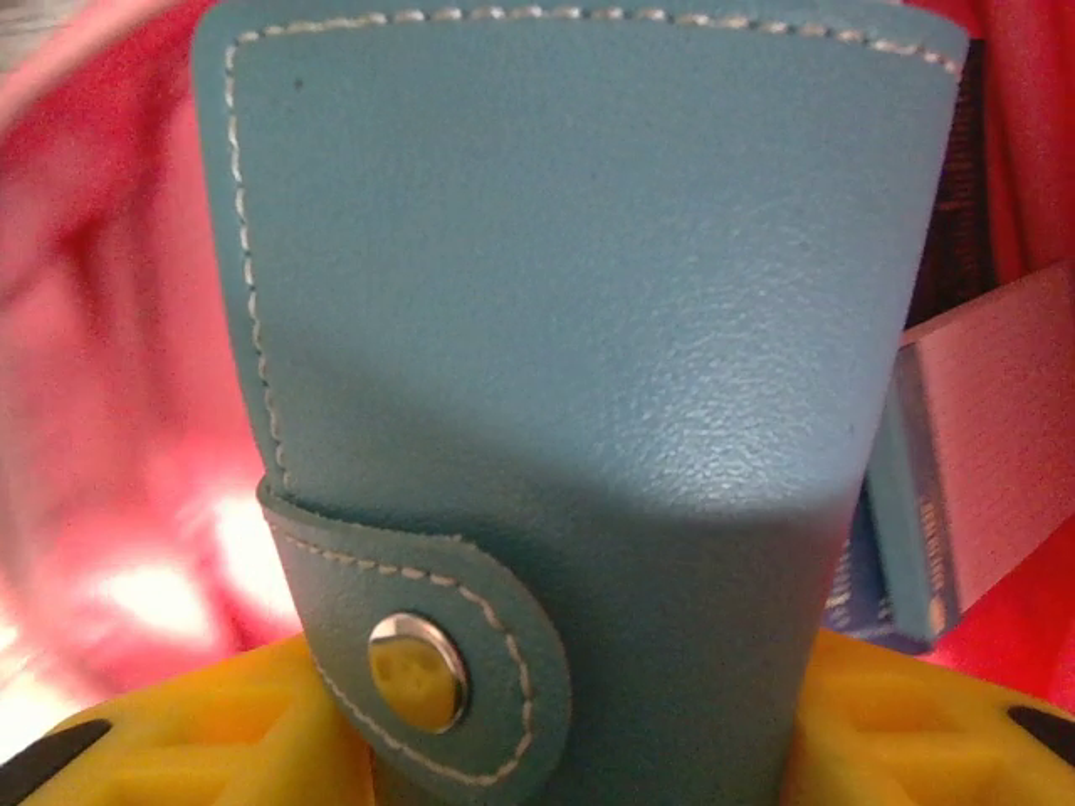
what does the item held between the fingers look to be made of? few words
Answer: leather or faux leather
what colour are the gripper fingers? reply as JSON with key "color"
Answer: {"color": "yellow"}
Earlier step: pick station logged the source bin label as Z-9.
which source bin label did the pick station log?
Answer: The pick station logged source bin label Z-9.
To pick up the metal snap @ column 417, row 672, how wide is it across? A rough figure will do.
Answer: about 1 centimeter
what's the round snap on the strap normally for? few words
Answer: fastening the flap shut
